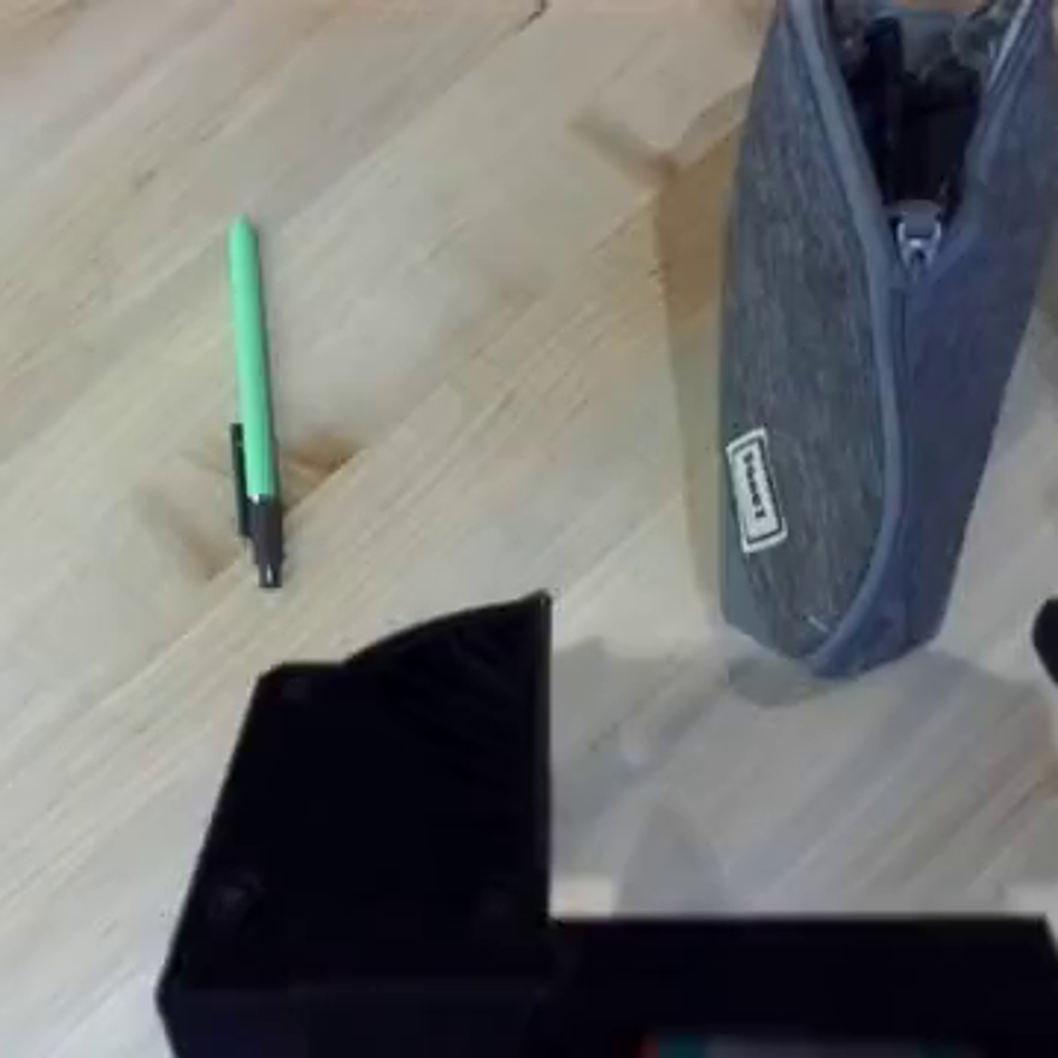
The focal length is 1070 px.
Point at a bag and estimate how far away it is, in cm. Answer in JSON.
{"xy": [889, 386], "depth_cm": 29.6}
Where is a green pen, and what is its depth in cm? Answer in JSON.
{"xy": [248, 386], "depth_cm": 40.0}
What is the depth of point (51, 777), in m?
0.385
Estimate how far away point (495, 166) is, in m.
0.418
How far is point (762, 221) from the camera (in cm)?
33.0
